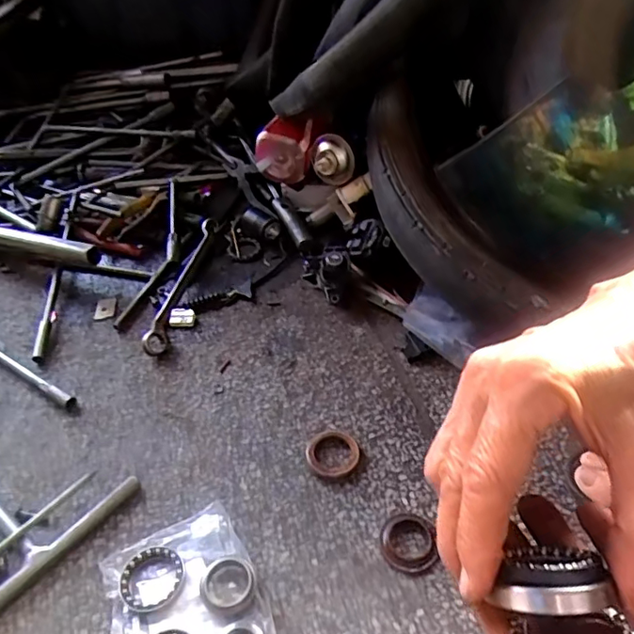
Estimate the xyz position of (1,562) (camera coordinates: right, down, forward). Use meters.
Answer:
(-0.236, 0.183, 0.420)

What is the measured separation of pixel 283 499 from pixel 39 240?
1.389 feet

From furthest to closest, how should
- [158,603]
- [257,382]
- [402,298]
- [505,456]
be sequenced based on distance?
[402,298], [257,382], [158,603], [505,456]

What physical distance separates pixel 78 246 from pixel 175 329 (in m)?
0.145

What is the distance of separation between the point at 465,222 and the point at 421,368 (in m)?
0.148

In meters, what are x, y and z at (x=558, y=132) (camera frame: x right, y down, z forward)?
(0.208, -0.159, 0.485)

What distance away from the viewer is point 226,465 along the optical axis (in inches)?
19.18

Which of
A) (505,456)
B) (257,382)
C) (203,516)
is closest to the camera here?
(505,456)

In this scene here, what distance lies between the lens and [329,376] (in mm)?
557

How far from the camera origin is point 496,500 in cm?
19.9

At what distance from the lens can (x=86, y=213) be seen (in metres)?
0.730

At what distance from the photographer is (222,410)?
0.530m

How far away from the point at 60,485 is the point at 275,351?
9.10 inches

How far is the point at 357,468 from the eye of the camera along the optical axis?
48.0 cm

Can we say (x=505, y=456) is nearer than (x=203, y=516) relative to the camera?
Yes

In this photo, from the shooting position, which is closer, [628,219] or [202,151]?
[628,219]

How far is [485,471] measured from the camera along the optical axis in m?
0.201

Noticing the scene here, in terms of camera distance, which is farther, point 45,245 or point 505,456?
point 45,245

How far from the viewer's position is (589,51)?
445mm

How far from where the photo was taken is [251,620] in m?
0.393

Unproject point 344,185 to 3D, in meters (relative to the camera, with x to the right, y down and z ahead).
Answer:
(0.033, -0.158, 0.677)

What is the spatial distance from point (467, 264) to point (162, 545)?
1.168ft

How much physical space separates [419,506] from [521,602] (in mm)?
260
